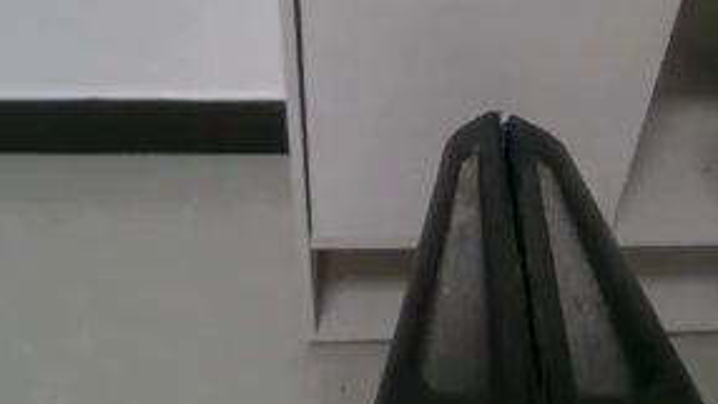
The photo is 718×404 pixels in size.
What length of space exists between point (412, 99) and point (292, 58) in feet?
0.297

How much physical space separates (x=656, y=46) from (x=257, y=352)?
453 mm

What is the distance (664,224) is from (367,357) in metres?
0.299

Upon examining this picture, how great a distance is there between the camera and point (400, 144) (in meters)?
0.606

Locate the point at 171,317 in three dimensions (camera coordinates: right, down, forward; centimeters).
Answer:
(-17.6, 11.0, 80.6)

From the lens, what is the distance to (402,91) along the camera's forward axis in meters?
0.573

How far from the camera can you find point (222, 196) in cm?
89.8

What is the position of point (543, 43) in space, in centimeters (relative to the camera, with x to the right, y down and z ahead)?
(12.6, -10.8, 54.9)

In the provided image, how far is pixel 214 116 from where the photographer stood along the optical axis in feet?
2.993

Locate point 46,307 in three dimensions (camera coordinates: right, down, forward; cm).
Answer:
(-29.5, 10.0, 81.2)

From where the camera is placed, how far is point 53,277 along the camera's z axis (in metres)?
0.835

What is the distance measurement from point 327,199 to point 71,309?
31.9cm

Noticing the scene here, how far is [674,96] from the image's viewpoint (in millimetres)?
804

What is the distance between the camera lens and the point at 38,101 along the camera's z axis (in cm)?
89.8

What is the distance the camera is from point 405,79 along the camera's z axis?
1.857 feet

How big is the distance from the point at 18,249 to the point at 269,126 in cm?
28.1

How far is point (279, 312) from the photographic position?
0.810 meters

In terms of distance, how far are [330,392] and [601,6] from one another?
1.384 ft
